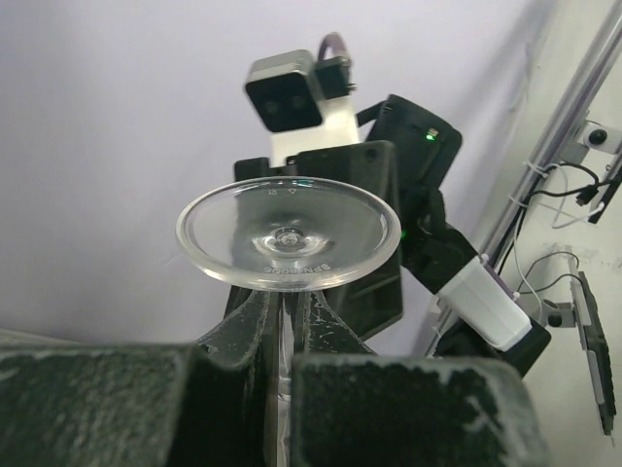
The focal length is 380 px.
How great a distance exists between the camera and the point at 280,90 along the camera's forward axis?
22.4 centimetres

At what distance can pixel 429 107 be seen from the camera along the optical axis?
64.8 cm

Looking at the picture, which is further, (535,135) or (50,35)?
(535,135)

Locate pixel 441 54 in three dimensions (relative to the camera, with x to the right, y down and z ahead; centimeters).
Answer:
(21.6, -29.6, 61.8)

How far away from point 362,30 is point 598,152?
41.8cm

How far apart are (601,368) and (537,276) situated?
1.127 feet

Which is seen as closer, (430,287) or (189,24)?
(430,287)

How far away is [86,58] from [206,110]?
18.3 centimetres

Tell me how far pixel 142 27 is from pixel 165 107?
0.111 metres

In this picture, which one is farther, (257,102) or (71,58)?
(71,58)

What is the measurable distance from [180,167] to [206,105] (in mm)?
110

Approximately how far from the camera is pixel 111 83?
1.859ft

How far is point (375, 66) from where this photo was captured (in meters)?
0.609

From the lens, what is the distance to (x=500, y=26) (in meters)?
0.617

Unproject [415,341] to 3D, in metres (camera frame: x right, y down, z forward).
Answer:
(0.225, 0.223, 0.807)

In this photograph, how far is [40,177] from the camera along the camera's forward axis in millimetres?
619

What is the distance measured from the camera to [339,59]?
0.723 feet

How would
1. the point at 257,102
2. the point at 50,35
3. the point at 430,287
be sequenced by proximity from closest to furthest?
the point at 257,102 < the point at 430,287 < the point at 50,35

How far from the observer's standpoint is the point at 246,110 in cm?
59.7

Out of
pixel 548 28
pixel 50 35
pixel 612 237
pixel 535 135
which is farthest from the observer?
pixel 612 237

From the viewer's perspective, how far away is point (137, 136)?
60.0 cm

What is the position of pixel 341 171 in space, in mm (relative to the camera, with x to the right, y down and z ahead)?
(18, -36, 215)

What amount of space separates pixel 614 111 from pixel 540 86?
138mm
